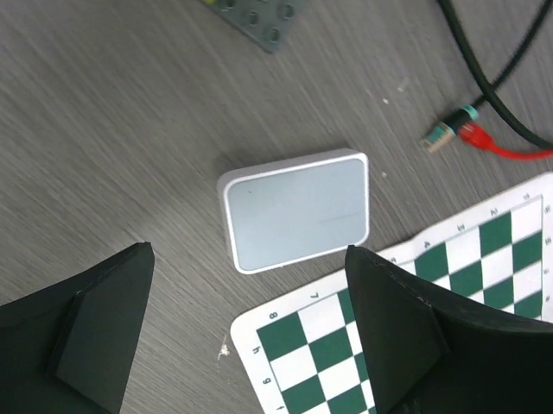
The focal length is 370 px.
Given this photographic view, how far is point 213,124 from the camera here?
0.788 ft

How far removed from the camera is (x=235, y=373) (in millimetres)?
306

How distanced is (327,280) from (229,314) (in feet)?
0.277

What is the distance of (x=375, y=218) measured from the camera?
0.307 meters

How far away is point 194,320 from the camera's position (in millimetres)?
279

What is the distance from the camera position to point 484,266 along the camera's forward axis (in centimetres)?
36.7

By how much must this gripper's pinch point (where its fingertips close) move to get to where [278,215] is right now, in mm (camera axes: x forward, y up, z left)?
(102, 13, -13)

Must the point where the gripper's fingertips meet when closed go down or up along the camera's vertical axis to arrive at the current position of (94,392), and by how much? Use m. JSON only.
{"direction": "down", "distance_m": 0.029}

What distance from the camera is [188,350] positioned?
0.285 metres

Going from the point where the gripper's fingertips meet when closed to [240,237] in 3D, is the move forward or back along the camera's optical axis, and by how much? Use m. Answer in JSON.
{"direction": "forward", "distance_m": 0.097}

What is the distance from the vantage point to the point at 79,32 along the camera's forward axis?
20.0 cm

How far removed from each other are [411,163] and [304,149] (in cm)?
9.5

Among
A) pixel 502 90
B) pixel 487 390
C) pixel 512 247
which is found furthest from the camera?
pixel 512 247

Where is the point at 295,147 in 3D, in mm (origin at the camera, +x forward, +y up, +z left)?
(265, 42, -13)

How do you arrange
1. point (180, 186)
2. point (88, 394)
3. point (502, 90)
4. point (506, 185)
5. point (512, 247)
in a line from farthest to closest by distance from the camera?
1. point (512, 247)
2. point (506, 185)
3. point (502, 90)
4. point (180, 186)
5. point (88, 394)

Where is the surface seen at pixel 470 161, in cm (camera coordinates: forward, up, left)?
(32.3, 3.8, -16.3)

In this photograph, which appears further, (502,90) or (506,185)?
(506,185)

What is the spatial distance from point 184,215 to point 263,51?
0.119 meters

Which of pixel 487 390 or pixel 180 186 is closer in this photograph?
pixel 487 390

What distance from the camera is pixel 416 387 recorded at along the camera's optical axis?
87mm

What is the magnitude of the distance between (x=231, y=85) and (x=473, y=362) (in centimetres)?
21.0

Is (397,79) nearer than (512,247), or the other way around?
(397,79)

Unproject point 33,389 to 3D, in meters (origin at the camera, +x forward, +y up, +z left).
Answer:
(0.067, -0.034, 0.046)

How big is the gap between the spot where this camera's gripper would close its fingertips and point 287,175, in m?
0.105

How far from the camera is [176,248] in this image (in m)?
0.257

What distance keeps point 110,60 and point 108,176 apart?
0.225 ft

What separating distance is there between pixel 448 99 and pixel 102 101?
0.822ft
